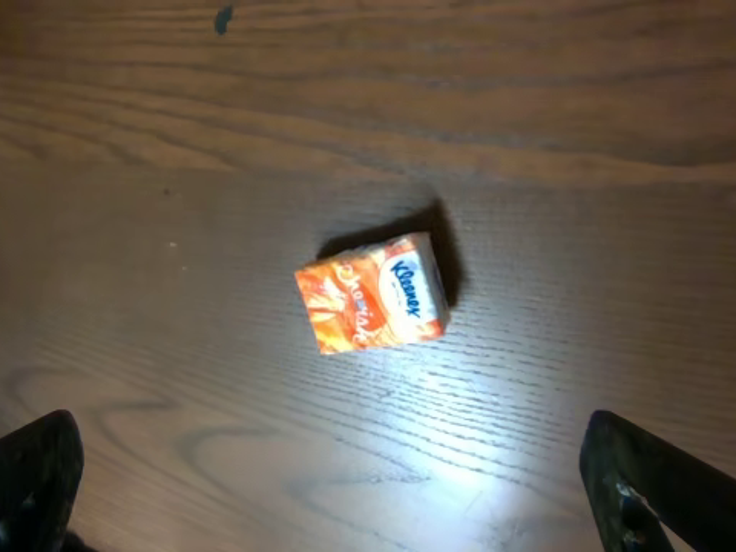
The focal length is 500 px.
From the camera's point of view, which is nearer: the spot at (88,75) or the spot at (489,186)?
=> spot at (489,186)
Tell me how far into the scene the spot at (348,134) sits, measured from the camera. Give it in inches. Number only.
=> 10.5
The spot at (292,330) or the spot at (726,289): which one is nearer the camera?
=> spot at (726,289)
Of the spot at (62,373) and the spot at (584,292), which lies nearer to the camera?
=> spot at (584,292)
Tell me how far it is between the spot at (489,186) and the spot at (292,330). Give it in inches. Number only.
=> 5.8
